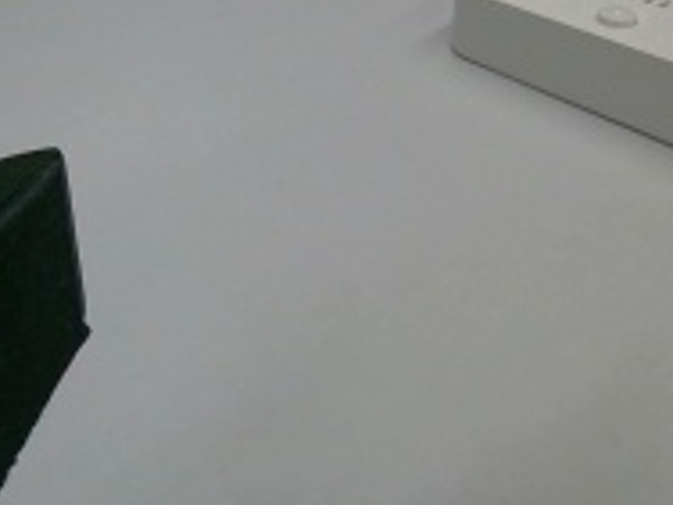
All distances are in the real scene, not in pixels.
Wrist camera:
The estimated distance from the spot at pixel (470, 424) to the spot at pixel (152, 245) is 4.8 in.
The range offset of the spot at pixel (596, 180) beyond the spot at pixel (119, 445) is 2.7 in.
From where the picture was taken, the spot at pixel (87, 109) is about 13.1 in away.
